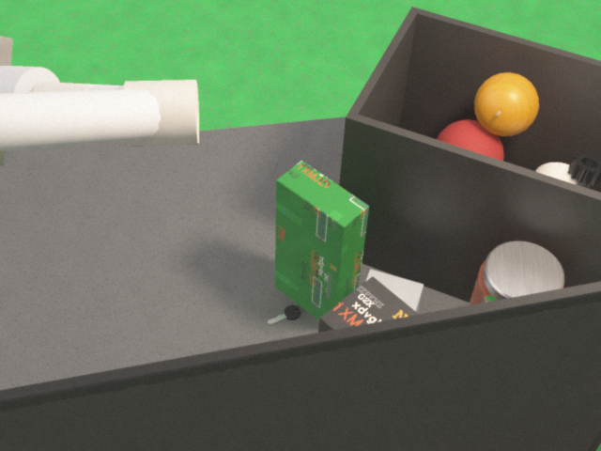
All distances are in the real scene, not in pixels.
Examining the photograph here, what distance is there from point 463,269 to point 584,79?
0.244 m

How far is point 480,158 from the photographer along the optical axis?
866 mm

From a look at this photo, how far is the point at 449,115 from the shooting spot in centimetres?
109.5

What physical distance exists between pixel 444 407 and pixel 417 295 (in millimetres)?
370

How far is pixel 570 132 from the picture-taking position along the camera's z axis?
1.037 m

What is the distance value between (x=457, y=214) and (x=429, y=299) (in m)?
0.137

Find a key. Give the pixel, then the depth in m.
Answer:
(287, 315), 1.005 m

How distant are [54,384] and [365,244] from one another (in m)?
0.594

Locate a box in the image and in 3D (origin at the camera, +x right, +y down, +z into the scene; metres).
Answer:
(317,240), at (0.017, 0.015, 0.904)

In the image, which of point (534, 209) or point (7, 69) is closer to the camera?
point (7, 69)

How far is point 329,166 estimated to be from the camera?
1.156 m

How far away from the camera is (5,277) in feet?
3.379

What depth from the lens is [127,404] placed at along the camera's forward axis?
1.629ft

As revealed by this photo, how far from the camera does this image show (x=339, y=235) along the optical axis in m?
0.870

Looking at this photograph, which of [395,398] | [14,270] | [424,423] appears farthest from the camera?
[14,270]

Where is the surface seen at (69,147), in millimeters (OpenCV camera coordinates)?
(-300, -101, 1165)

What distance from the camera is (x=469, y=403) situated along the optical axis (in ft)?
1.954

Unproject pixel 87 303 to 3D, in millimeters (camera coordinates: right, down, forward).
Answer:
(-239, 88, 1010)

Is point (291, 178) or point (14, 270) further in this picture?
point (14, 270)
